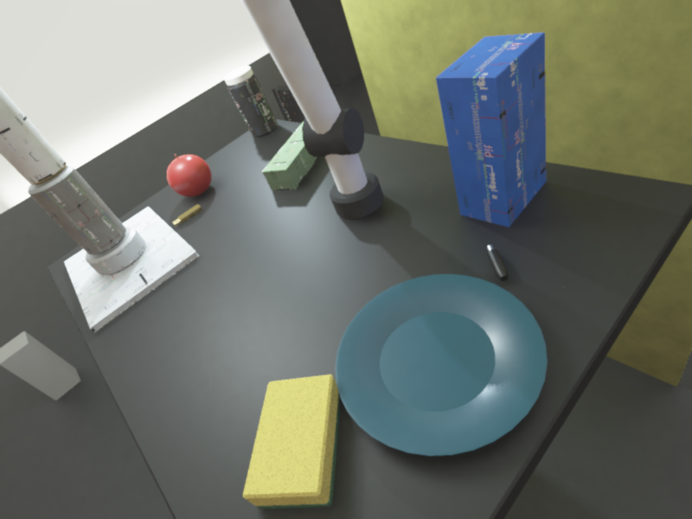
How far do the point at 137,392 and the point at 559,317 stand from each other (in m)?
0.436

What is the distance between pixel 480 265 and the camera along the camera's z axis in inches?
16.81

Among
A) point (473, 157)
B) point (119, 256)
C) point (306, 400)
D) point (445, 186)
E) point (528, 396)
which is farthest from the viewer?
point (119, 256)

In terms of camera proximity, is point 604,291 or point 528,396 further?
point 604,291

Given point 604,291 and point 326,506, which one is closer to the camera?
point 326,506

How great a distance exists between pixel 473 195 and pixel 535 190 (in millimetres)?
79

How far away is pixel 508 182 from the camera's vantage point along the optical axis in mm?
418

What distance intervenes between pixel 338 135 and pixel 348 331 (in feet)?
0.740

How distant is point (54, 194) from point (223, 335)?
31.6cm

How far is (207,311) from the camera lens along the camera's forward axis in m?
0.516

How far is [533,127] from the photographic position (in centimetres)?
42.1

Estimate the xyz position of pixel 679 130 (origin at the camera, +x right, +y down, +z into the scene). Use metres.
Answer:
(0.549, -0.213, 0.679)

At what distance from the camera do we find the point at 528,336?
1.106ft

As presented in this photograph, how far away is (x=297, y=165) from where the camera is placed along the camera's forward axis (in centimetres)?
66.9

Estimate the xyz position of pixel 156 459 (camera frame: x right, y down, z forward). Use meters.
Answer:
(-0.177, 0.186, 0.384)

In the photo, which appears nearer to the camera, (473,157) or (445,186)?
(473,157)

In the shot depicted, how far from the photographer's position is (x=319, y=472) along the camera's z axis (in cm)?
29.9

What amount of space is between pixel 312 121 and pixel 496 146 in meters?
0.205

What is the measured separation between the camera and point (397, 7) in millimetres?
904

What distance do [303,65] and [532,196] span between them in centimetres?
29.1

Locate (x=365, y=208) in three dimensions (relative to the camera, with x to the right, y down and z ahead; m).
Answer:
(0.025, -0.067, 0.540)

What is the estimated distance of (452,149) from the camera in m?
0.432

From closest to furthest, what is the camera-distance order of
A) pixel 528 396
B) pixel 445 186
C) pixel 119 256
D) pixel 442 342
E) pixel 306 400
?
1. pixel 528 396
2. pixel 306 400
3. pixel 442 342
4. pixel 445 186
5. pixel 119 256
